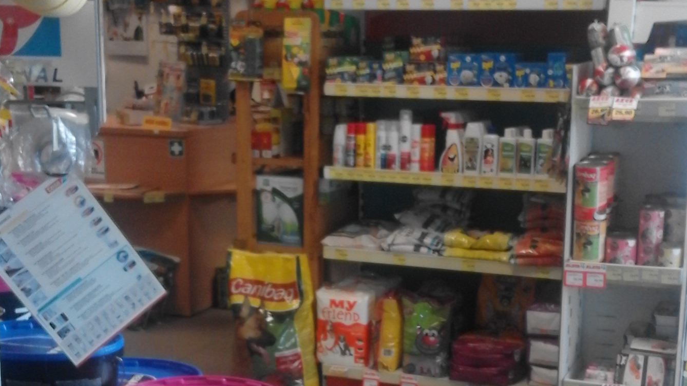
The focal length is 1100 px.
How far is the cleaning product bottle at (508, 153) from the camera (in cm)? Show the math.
Opposite edges: (509, 127), (506, 174)
Real size ≈ 16.6 cm
Size in the image = √((509 - 506)² + (174 - 127)²) = 47 px
Depth = focal length × real size / size in the image = 1100 × 16.6 / 47 = 388.5 cm
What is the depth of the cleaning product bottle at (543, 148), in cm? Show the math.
Opposite edges: (546, 128), (542, 175)
Real size ≈ 16.1 cm
Size in the image = √((546 - 542)² + (175 - 128)²) = 47 px
Depth = focal length × real size / size in the image = 1100 × 16.1 / 47 = 376.8 cm
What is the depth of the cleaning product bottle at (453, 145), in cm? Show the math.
Opposite edges: (452, 110), (451, 173)
Real size ≈ 22.2 cm
Size in the image = √((452 - 451)² + (173 - 110)²) = 63 px
Depth = focal length × real size / size in the image = 1100 × 22.2 / 63 = 387.6 cm
